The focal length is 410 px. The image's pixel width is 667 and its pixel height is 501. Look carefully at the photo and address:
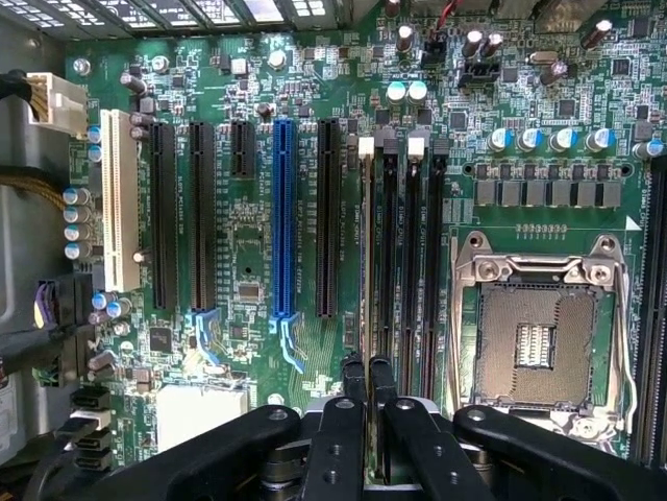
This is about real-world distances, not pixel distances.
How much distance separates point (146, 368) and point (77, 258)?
0.218ft

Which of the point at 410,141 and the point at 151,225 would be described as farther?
the point at 151,225

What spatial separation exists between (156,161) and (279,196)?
0.062m

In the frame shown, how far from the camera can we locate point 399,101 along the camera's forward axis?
0.597ft

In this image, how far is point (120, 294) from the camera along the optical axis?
21.1 centimetres

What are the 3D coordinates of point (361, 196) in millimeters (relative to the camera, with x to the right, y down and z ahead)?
(13, -27, 191)

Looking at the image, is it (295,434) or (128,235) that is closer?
(295,434)

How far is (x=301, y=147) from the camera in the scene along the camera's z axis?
0.637 feet

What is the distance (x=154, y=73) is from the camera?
0.200 metres

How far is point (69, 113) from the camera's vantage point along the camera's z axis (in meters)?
0.193

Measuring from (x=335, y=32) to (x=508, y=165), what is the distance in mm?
99

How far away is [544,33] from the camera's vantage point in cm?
17.6

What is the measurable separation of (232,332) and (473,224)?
12.7cm

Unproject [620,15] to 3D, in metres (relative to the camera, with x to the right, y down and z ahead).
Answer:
(0.122, -0.102, 0.172)

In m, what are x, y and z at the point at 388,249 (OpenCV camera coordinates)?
(0.025, -0.002, 0.189)

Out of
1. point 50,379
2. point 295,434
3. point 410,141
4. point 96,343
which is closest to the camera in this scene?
point 295,434

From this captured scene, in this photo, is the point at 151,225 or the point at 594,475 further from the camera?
the point at 151,225

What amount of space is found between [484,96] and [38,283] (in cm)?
22.4

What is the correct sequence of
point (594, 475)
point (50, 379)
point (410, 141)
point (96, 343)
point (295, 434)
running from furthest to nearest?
1. point (96, 343)
2. point (50, 379)
3. point (410, 141)
4. point (295, 434)
5. point (594, 475)

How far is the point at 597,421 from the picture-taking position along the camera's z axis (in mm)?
184

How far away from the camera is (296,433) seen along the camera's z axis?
0.334 ft

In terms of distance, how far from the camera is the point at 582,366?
184 mm

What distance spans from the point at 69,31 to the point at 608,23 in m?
0.239
